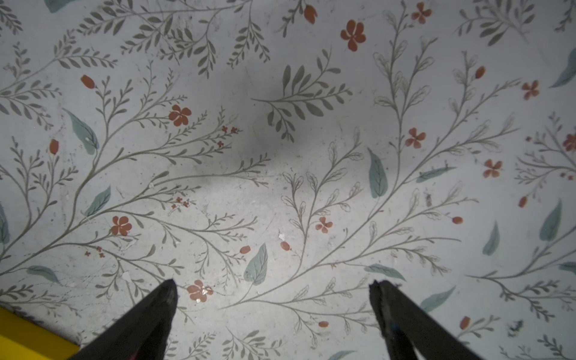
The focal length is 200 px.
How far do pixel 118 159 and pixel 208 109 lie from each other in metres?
0.07

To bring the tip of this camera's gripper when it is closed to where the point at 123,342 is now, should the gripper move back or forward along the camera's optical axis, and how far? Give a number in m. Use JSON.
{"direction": "back", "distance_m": 0.031}

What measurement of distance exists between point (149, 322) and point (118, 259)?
0.11 m

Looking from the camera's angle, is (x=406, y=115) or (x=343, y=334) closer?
(x=406, y=115)

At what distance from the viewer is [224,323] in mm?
164

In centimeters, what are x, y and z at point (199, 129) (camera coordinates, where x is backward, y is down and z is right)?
(-14.1, -3.0, -5.6)

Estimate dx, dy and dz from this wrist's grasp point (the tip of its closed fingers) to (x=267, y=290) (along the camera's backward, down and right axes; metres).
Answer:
(-0.065, 0.034, -0.010)

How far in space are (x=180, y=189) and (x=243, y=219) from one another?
0.05 meters

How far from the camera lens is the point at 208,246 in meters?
0.15

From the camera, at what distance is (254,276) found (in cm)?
15.8

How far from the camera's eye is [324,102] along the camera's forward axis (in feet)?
0.46

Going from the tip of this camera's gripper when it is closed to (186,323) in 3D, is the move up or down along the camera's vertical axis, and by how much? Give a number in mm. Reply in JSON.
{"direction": "down", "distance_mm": 60}

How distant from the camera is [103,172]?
0.14 meters

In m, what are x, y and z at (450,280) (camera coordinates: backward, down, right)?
(-0.161, 0.077, 0.137)

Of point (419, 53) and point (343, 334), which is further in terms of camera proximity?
point (343, 334)

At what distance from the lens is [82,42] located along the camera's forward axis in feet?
0.43

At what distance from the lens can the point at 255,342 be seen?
167 mm

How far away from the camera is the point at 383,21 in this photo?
13.3 centimetres

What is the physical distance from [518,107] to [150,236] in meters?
0.28

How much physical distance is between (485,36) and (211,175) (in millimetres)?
207

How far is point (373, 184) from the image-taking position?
0.490 ft

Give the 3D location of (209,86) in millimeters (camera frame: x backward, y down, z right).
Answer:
(-138, -57, -48)

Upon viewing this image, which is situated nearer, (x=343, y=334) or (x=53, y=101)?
(x=53, y=101)

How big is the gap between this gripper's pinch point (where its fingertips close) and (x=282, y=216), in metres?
0.06

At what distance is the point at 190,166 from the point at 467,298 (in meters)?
0.24
